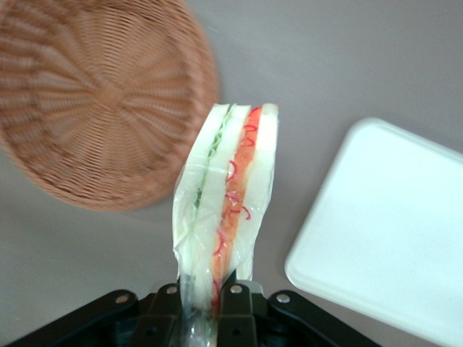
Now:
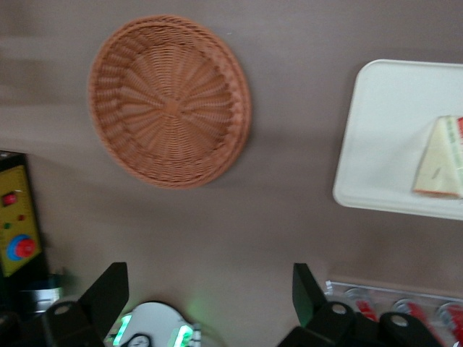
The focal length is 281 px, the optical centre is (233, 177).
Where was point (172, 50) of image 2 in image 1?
[133, 22]
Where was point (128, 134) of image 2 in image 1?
[35, 112]
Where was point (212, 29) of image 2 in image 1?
[194, 16]
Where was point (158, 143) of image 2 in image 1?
[76, 137]
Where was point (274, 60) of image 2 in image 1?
[259, 82]
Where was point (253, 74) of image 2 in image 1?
[229, 90]
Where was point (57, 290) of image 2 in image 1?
out of view
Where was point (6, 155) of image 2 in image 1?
out of view
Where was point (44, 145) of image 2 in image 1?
out of view
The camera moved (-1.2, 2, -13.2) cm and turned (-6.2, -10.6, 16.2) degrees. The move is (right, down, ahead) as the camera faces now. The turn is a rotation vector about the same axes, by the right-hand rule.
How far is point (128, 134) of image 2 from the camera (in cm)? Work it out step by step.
In image 1: (35, 112)
Lens distortion: small
With the camera's turn undone = (35, 112) rotated by (6.2, 10.6, -16.2) degrees = (88, 135)
Parallax in x = 88 − 128 = -40 px
Pixels from centre = 88 − 233 = -145 px
Depth = (focal length × move right − pixels from centre × move ahead) / parallax = (281 × (-1.2) − (-145) × (-13.2)) / (-40) = (-337.2 − 1914) / (-40) = -2251.2 / (-40) = 56.3 cm
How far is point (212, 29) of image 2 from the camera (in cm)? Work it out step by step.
In image 1: (194, 16)
Lens distortion: small
With the camera's turn undone = (194, 16) rotated by (6.2, 10.6, -16.2) degrees = (195, -11)
Parallax in y = -11 − 29 = -40 px
Pixels from centre = -11 − 177 = -188 px
Depth = (focal length × move down − pixels from centre × move ahead) / parallax = (281 × 2 − (-188) × (-13.2)) / (-40) = (562 − 2481.6) / (-40) = -1919.6 / (-40) = 48.0 cm
